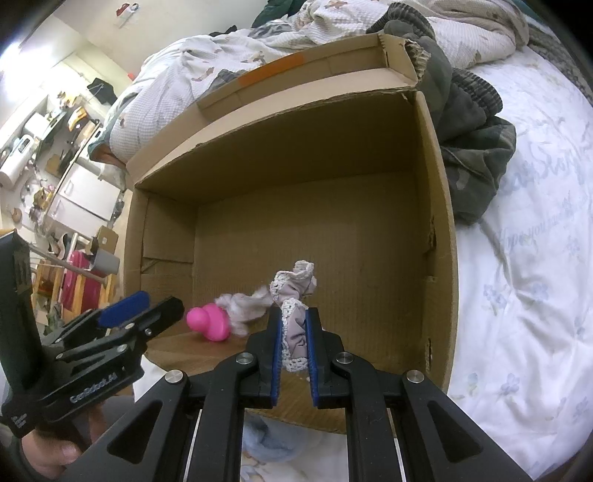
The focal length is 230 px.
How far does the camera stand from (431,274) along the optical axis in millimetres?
129

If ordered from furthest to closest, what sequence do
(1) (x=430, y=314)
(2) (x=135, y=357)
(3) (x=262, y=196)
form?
(3) (x=262, y=196)
(1) (x=430, y=314)
(2) (x=135, y=357)

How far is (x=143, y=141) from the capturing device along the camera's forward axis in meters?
0.368

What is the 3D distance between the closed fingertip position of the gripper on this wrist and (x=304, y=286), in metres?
0.020

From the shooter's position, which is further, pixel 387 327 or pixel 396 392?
pixel 387 327

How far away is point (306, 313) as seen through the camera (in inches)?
4.43

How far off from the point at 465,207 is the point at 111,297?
166.8 centimetres

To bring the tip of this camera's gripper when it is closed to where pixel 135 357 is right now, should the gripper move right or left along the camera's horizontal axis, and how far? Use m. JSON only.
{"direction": "left", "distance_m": 0.088}

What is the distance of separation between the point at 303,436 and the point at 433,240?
0.204 metres

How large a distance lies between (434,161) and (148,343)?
0.298m

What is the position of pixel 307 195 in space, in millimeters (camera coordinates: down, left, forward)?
(-61, -13, 223)

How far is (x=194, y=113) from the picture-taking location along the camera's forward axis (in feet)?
0.925

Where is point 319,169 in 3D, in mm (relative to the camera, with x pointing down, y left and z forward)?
(-79, -23, 195)

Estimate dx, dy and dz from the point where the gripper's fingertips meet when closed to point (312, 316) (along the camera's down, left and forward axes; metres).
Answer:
(-0.008, -0.008, -0.021)

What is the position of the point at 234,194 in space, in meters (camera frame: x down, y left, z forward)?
(-0.074, 0.071, 0.258)

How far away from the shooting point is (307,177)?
0.211m

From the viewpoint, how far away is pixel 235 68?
352mm

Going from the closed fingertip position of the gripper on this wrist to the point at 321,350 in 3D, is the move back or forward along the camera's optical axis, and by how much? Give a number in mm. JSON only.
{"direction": "back", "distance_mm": 49}

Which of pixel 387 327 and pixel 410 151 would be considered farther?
pixel 387 327

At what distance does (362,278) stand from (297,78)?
0.852ft

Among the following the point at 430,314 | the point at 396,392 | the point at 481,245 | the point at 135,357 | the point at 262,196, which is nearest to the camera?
the point at 396,392

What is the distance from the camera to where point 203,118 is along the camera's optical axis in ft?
0.979

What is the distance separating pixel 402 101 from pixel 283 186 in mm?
159

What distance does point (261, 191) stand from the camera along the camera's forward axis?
0.810 feet

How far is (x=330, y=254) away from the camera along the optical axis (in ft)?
0.676

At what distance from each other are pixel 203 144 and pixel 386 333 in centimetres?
21.3

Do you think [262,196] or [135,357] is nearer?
[135,357]
